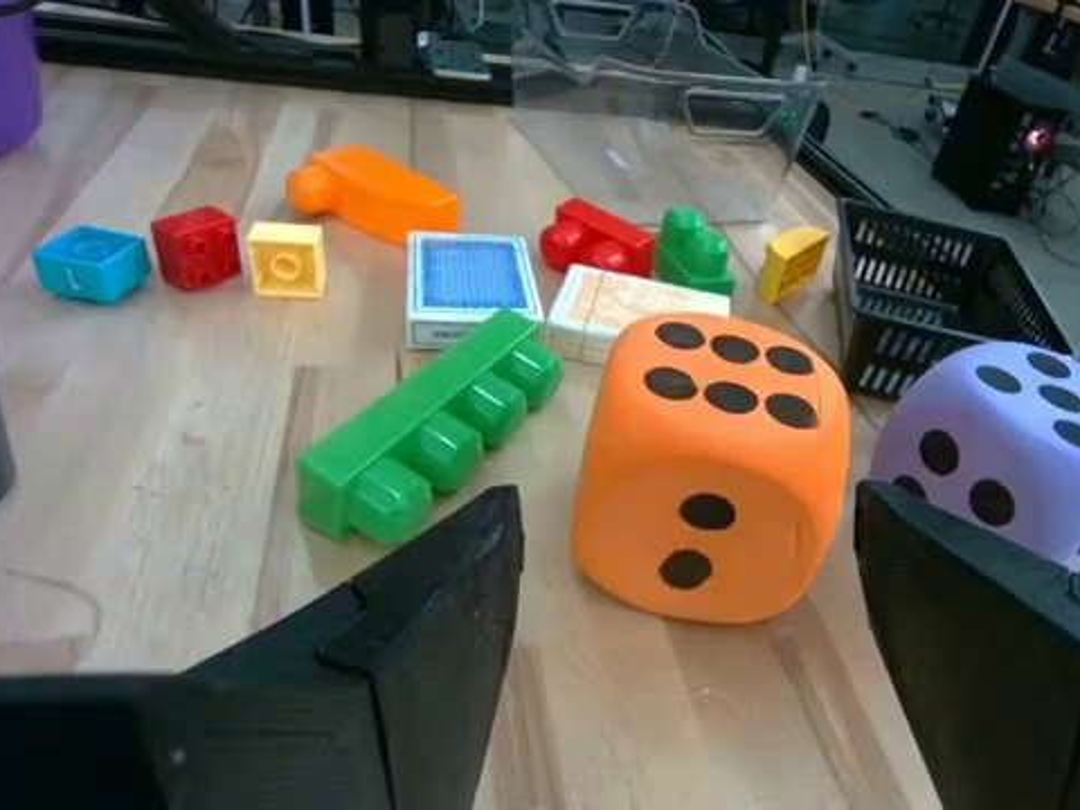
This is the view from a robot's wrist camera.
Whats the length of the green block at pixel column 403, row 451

4.9 inches

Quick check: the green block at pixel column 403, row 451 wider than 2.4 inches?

No

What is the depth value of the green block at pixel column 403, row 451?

10.6 inches

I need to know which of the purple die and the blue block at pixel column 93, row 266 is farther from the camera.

The blue block

